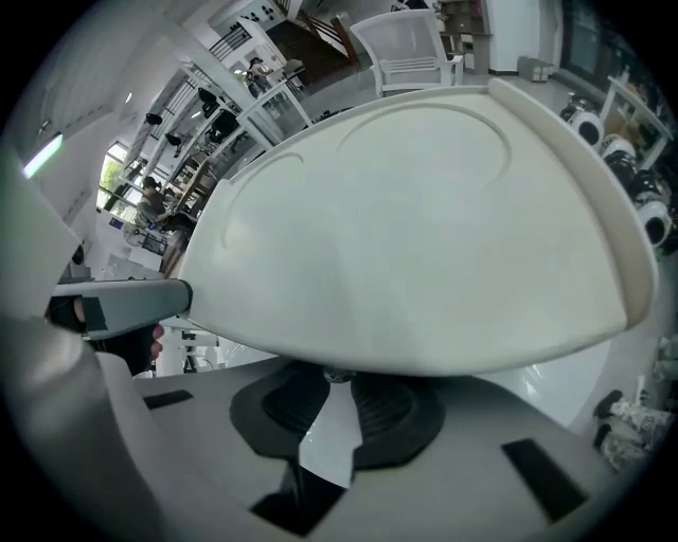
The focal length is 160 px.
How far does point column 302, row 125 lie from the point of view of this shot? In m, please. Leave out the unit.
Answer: 2.001
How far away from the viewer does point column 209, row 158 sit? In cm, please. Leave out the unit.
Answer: 168.5
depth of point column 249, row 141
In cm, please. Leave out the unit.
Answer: 220.1
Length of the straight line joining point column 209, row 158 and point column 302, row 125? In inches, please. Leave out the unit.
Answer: 60.3
